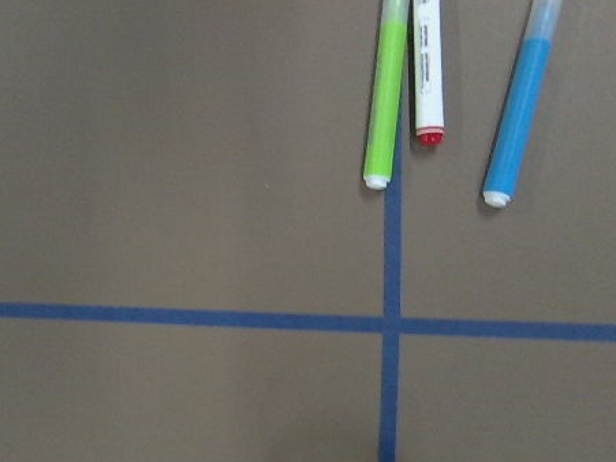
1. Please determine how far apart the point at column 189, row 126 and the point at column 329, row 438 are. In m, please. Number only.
0.196
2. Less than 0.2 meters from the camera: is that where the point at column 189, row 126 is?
nope
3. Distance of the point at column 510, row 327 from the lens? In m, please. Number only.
0.339
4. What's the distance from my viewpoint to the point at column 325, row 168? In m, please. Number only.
0.358
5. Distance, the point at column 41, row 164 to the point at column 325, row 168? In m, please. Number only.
0.177
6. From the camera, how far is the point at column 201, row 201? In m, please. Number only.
0.368
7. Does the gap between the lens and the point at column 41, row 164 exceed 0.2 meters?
yep
